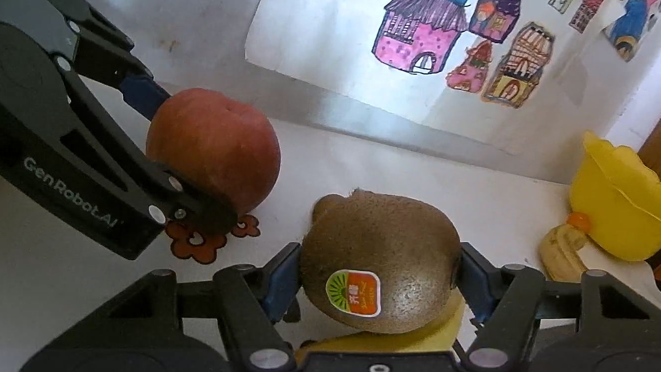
Question: Tell me if the big brown kiwi is wider than 100 mm. Answer yes or no.
Answer: no

Question: Estimate the distance from the camera to the big brown kiwi.
Answer: Maybe 114 mm.

Question: Let me know the depth of the banana.
Answer: The depth is 129 mm.

